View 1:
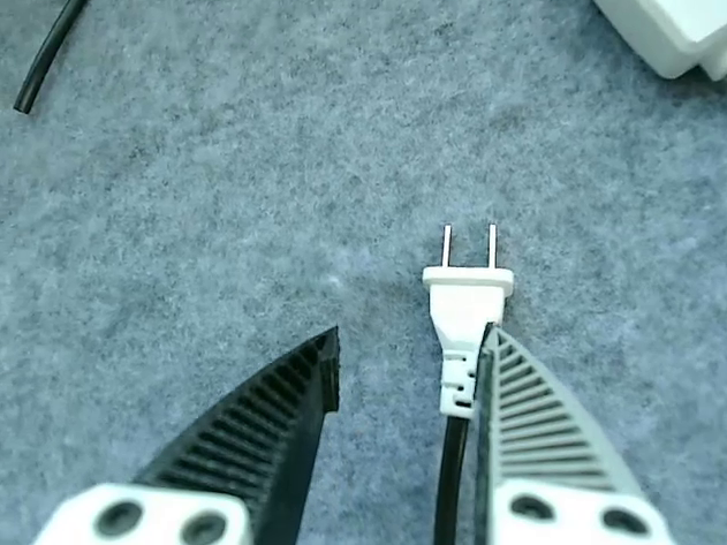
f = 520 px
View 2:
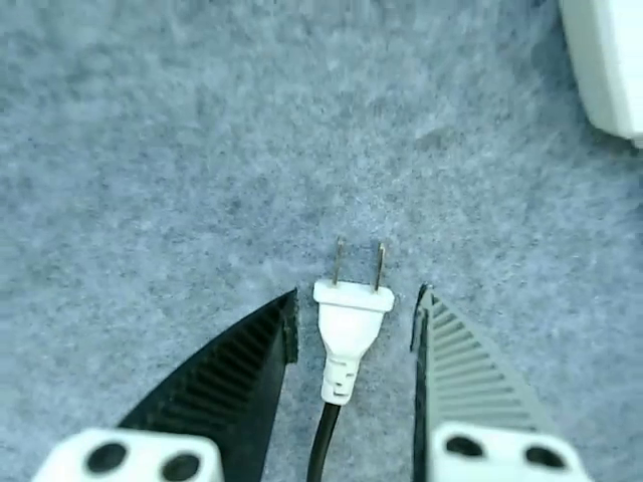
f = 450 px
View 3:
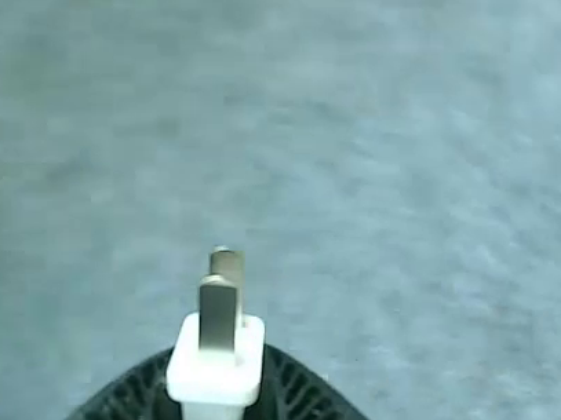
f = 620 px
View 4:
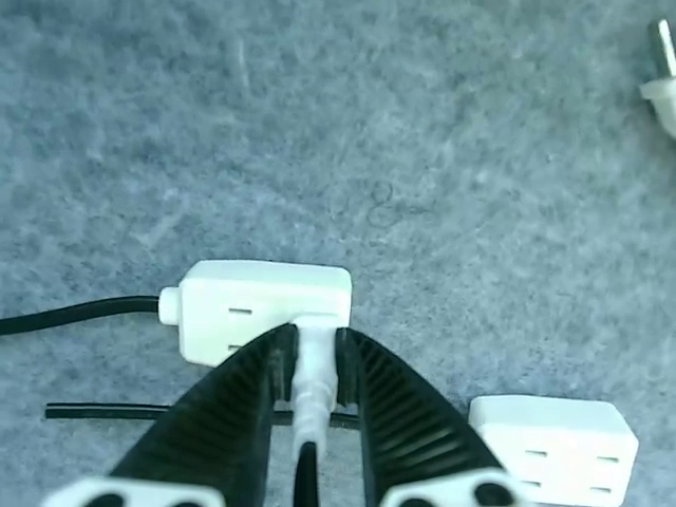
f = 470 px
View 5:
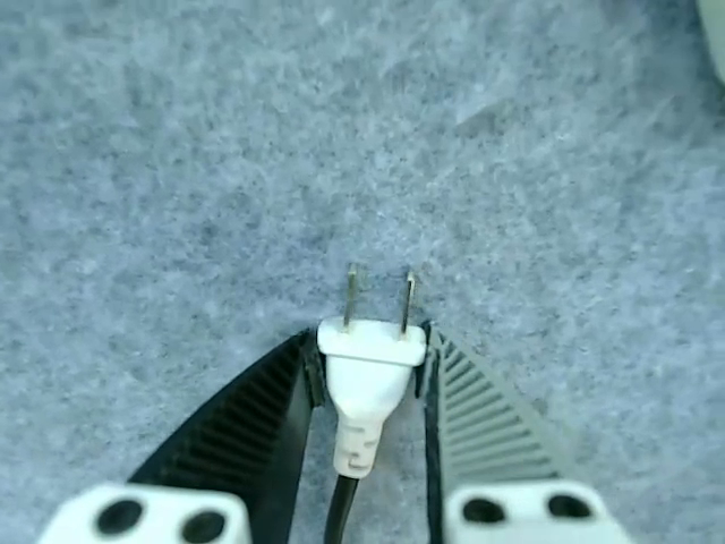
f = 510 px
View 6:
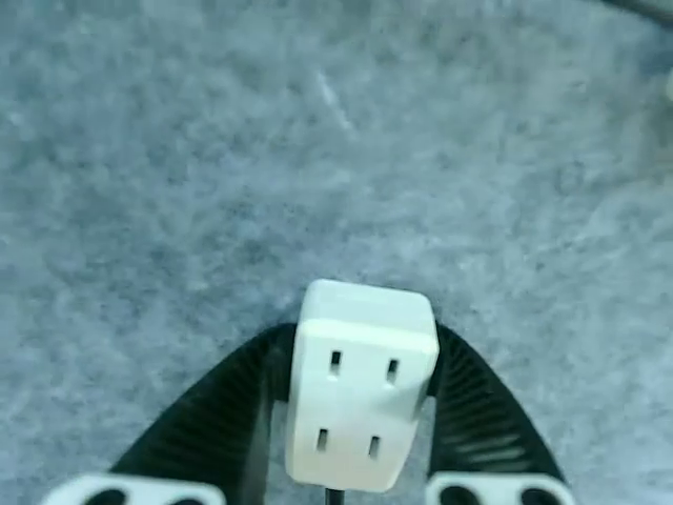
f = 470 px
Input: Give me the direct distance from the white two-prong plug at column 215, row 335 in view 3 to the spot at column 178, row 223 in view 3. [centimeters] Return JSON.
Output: {"answer_cm": 11.9}
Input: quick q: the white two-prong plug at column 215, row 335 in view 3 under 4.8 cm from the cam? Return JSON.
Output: {"answer": false}
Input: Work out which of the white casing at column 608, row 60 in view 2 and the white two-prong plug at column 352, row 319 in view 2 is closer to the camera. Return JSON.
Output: {"answer": "white casing"}
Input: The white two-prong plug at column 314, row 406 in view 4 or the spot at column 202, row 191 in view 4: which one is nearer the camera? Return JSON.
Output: {"answer": "white two-prong plug at column 314, row 406 in view 4"}
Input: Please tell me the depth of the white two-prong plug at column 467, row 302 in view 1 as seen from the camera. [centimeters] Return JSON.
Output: {"answer_cm": 13.6}
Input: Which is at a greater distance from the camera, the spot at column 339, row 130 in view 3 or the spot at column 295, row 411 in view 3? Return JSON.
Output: {"answer": "spot at column 339, row 130 in view 3"}
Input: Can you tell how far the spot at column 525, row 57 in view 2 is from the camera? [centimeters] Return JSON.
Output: {"answer_cm": 11.9}
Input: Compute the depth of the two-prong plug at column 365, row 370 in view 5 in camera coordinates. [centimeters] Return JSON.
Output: {"answer_cm": 11.4}
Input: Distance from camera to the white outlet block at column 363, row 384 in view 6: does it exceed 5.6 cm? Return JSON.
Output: {"answer": true}
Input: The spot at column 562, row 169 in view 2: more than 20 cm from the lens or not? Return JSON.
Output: {"answer": false}
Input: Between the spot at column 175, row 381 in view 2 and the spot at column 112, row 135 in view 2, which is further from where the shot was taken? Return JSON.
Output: {"answer": "spot at column 112, row 135 in view 2"}
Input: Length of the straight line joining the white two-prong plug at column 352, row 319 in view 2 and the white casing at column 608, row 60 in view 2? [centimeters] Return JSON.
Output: {"answer_cm": 9.1}
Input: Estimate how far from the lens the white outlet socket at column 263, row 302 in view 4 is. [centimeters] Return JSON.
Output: {"answer_cm": 13.9}
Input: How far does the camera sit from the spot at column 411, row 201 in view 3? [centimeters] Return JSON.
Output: {"answer_cm": 22.1}
